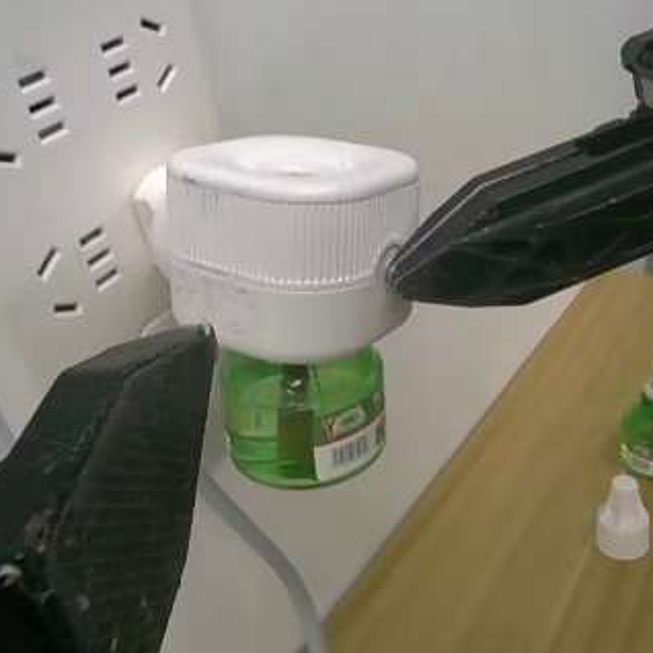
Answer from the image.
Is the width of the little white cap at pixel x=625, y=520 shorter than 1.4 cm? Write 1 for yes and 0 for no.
0

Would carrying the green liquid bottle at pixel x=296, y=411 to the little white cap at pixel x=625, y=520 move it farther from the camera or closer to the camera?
Farther

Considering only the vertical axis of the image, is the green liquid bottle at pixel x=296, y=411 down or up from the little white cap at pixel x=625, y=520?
Up

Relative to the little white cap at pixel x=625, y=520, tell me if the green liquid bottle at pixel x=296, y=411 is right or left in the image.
Left

